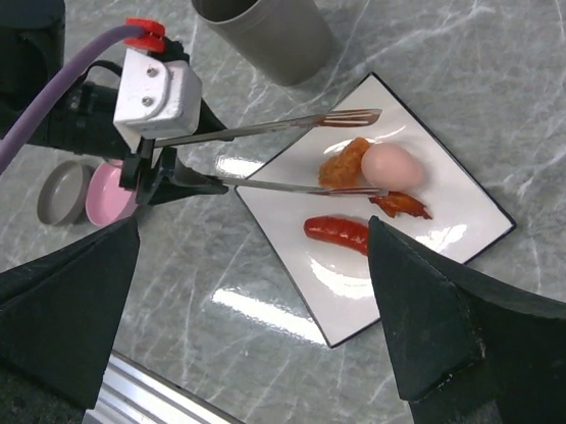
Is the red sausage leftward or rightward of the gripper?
right
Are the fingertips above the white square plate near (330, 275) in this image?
yes
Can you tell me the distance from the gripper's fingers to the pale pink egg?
277 mm
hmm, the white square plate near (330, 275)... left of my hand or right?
right
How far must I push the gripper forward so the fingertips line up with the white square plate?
114 mm
